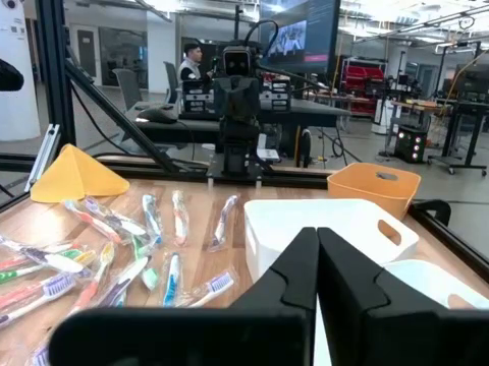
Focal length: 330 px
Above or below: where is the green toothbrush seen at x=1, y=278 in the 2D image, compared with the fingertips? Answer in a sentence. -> In the 2D image, the green toothbrush seen at x=1, y=278 is below the fingertips.
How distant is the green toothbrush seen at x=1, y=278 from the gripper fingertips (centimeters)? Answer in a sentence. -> The gap from the gripper tips to the green toothbrush seen at x=1, y=278 is around 42 cm.
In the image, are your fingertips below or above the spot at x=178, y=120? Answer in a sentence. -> The fingertips appear below the spot at x=178, y=120 in the image.
